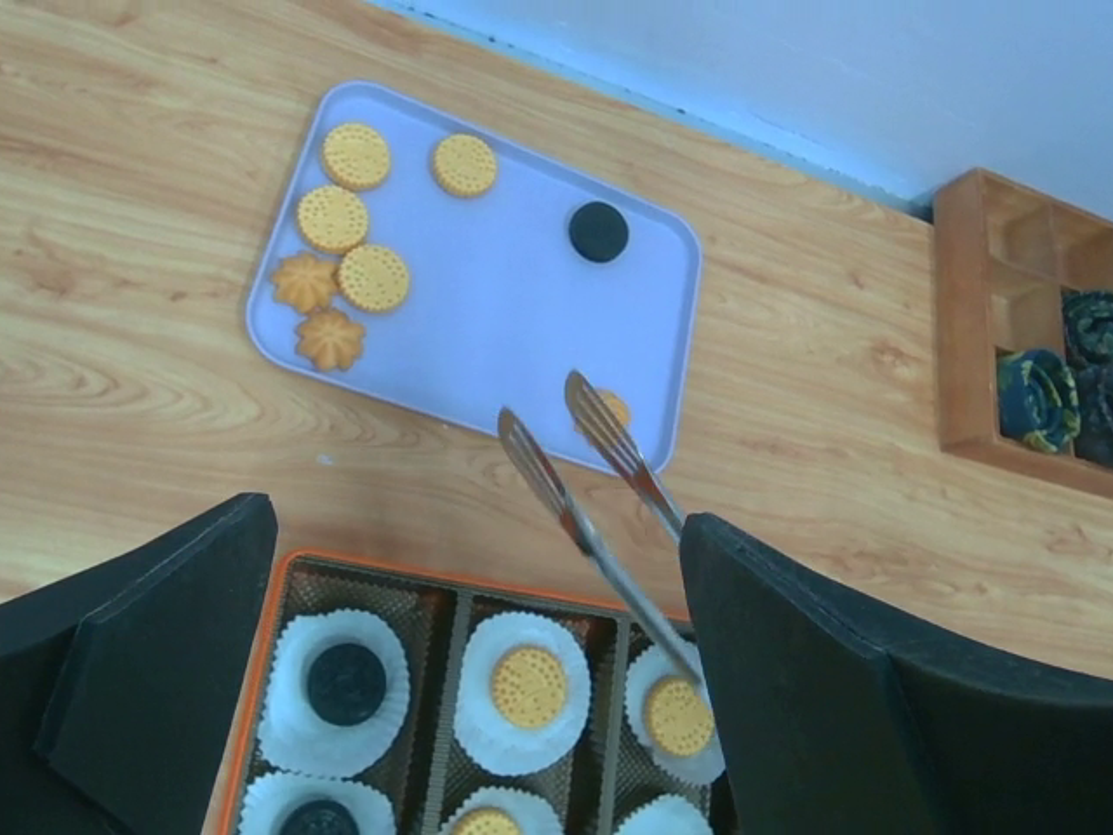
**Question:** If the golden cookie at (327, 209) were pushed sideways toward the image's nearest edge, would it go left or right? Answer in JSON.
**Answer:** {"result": "left"}

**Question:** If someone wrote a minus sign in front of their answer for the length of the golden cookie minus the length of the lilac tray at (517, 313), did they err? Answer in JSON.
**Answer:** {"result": "no"}

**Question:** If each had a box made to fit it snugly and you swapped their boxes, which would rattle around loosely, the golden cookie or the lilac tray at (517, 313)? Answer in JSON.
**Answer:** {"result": "the golden cookie"}

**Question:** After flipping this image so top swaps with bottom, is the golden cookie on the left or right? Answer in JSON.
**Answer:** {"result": "left"}

